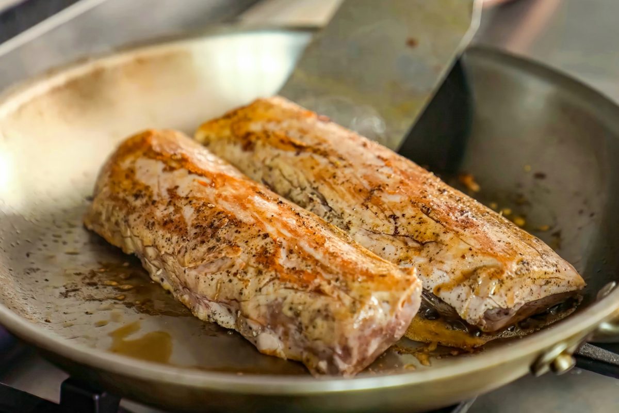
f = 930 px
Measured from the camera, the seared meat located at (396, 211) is 38cm away.
